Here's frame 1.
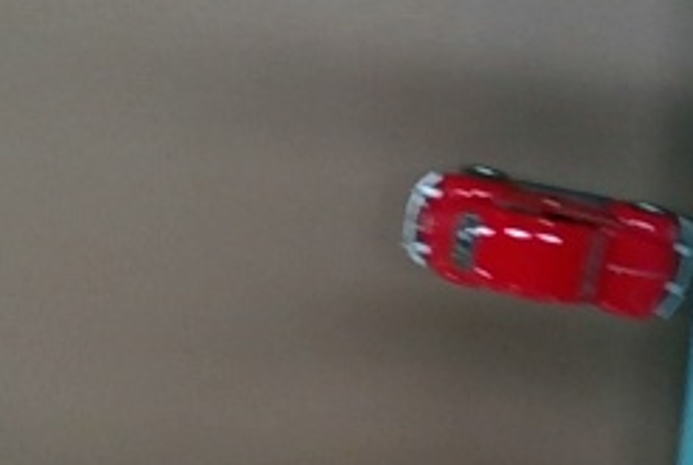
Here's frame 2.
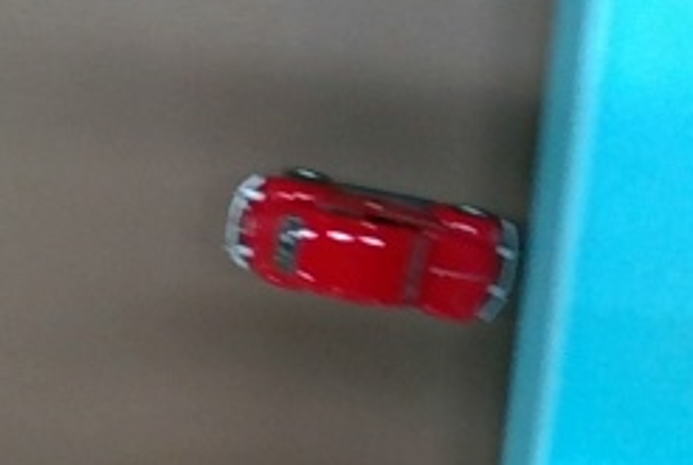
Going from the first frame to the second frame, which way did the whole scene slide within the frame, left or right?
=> left
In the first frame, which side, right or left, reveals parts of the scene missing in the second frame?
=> left
